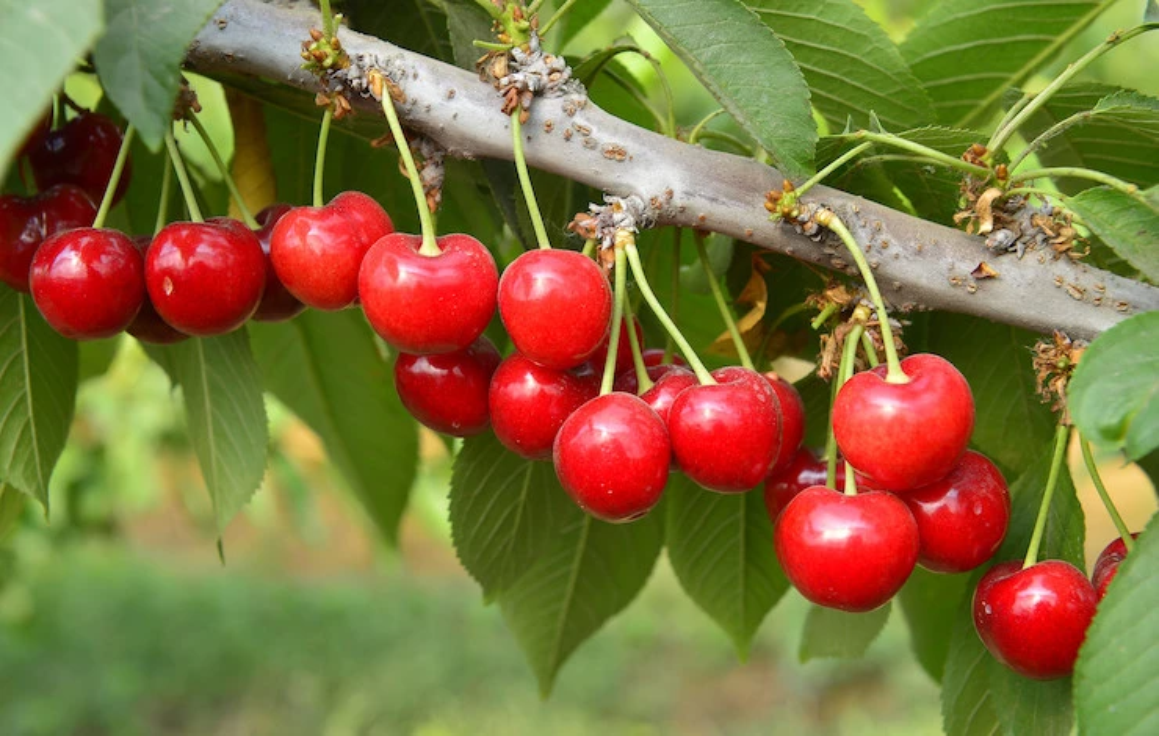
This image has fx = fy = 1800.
What's the biggest dimension of the cherry stem seen at x=409, y=168?

3.2 cm end to end.

Planning a pinch grasp on the cherry stem seen at x=409, y=168: how wide is it?

About 0.2 cm across.

Compared to 4 cm, is the red cherry seen at x=846, y=547 wider?

no

the depth at the cherry stem seen at x=409, y=168?

The depth is 30.4 cm.

